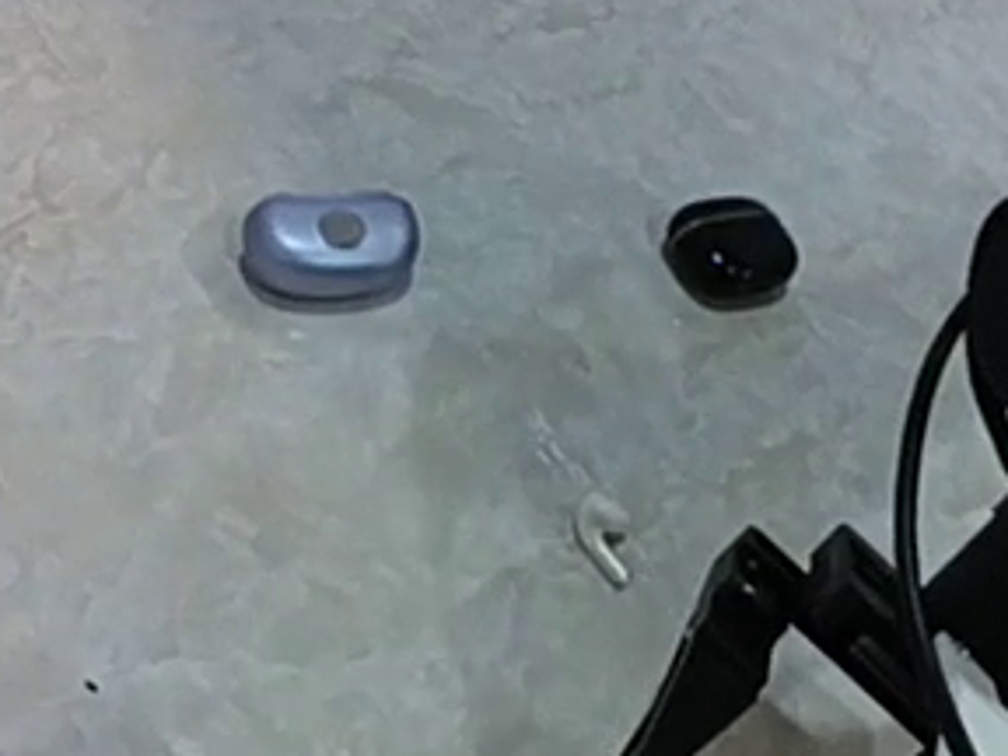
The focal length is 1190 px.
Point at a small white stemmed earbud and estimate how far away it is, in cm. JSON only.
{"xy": [610, 533], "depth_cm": 39.8}
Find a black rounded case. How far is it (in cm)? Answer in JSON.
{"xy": [729, 253], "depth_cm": 47.4}
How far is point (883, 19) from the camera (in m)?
0.69
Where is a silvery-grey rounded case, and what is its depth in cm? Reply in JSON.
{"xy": [330, 246], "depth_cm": 39.4}
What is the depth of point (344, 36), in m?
0.50
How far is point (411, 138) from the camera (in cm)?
47.7
